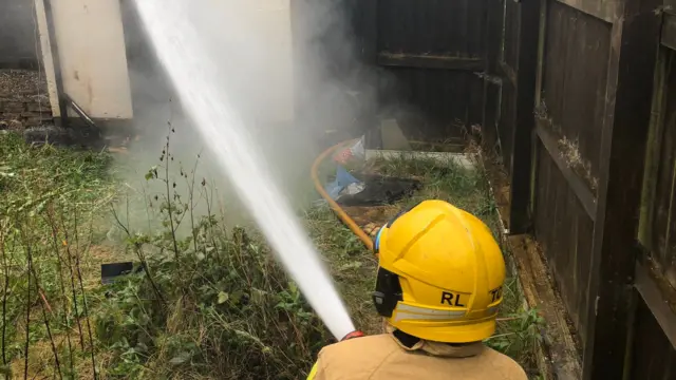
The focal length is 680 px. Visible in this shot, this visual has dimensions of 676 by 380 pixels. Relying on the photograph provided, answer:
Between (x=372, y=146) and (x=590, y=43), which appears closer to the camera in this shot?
(x=590, y=43)

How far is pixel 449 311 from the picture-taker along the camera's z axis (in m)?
1.75

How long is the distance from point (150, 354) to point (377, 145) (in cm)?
418

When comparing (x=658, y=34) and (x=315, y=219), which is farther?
(x=315, y=219)

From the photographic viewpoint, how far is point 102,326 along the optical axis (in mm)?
3953

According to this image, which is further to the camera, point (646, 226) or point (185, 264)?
point (185, 264)

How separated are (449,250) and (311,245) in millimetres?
3495

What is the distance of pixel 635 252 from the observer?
2.45m

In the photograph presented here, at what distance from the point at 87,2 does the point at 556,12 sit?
535cm

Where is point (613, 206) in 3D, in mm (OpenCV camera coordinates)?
(983, 59, 2445)

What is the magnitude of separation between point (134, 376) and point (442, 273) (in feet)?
7.92

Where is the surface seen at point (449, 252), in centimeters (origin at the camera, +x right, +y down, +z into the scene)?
(28, 16, 172)

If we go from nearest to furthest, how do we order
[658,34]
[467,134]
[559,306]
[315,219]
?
[658,34] < [559,306] < [315,219] < [467,134]

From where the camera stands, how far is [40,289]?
4.01m

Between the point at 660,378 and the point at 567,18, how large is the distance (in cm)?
210

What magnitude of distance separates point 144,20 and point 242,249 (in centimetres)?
417

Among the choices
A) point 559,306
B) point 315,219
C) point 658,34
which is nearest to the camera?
point 658,34

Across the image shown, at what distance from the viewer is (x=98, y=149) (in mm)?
7785

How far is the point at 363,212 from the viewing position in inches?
240

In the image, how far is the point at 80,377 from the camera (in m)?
3.68

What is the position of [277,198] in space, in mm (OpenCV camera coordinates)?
(-520, 77, 5859)

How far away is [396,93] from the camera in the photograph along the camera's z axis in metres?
7.42

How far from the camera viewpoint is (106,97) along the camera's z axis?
307 inches
